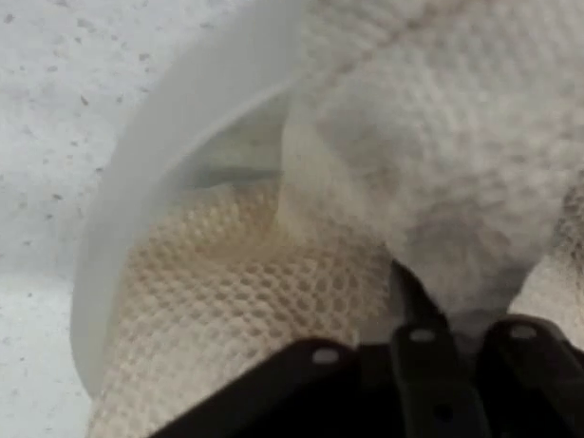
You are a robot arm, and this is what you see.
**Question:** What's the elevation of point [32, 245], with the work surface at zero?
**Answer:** 0.0 inches

